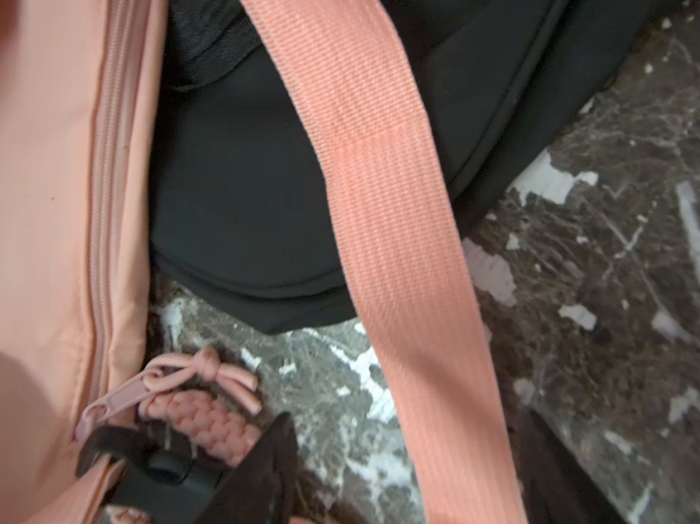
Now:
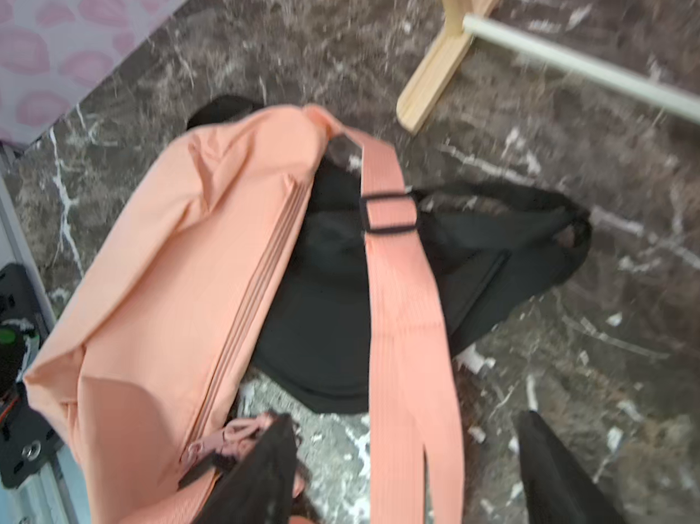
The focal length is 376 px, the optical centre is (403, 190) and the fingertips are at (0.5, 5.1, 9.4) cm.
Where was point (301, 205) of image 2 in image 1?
out of view
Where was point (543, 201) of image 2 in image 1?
out of view
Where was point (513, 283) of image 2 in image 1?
out of view
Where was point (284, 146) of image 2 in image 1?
out of view
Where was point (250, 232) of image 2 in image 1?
[68, 38]
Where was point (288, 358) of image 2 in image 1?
[205, 251]
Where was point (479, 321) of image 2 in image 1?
[552, 100]
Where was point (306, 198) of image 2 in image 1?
out of view
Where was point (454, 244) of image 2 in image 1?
out of view
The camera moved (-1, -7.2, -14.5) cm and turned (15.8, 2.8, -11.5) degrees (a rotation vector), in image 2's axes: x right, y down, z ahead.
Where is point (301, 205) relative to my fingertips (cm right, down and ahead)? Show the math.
Same point in image 1: out of view, so can't triangulate
Depth by eye ≈ 31.4 cm
Right of the camera = (x - centre x) · depth / focal length = (301 - 403) · 31.4 / 376 = -8.5 cm
Down from the camera = (y - centre y) · depth / focal length = (205 - 190) · 31.4 / 376 = 1.3 cm
Offset = (right, down, depth) - fingertips = (-8.5, 1.3, 31.4) - (0.5, 5.1, 9.4) = (-9.0, -3.8, 22.0) cm
Would the fingertips close on that exact spot? no
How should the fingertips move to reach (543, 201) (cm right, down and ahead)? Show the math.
Same point in image 1: out of view, so can't triangulate
Depth by eye ≈ 26.5 cm
Right of the camera = (x - centre x) · depth / focal length = (543 - 403) · 26.5 / 376 = 9.9 cm
Down from the camera = (y - centre y) · depth / focal length = (201 - 190) · 26.5 / 376 = 0.8 cm
Offset = (right, down, depth) - fingertips = (9.9, 0.8, 26.5) - (0.5, 5.1, 9.4) = (9.4, -4.3, 17.1) cm
Would the fingertips close on that exact spot? no
